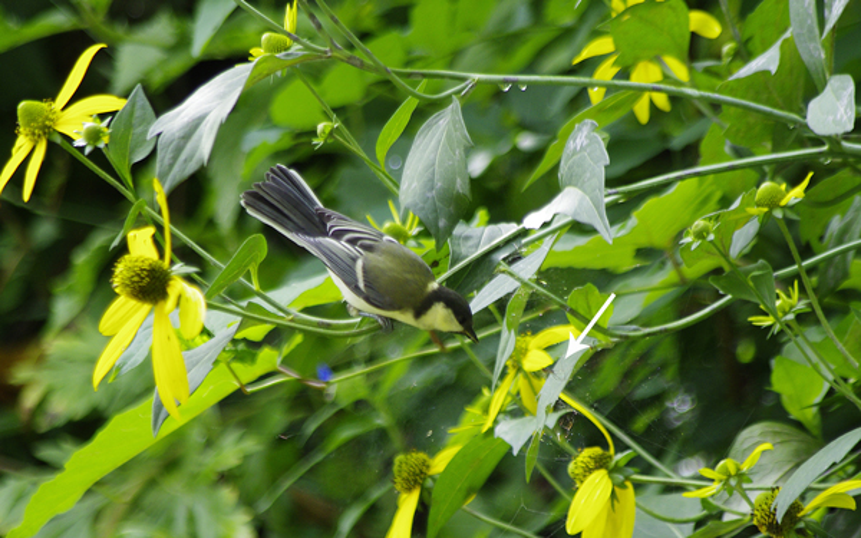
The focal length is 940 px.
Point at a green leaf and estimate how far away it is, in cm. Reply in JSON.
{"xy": [438, 172], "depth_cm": 42.2}
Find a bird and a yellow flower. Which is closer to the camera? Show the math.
Bird: pixel (359, 260), depth: about 50.0 cm
Yellow flower: pixel (145, 297), depth: about 42.8 cm
Comparison: 42.8 < 50.0
Closer to the camera: yellow flower
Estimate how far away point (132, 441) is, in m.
0.51
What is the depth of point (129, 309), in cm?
43.3
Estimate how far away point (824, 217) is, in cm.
52.9
